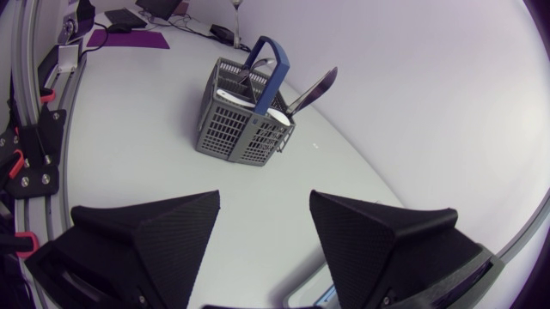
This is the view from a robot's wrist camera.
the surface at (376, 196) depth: 21.9in
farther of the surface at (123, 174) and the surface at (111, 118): the surface at (111, 118)
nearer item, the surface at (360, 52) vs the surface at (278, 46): the surface at (278, 46)
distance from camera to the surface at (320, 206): 3.7in
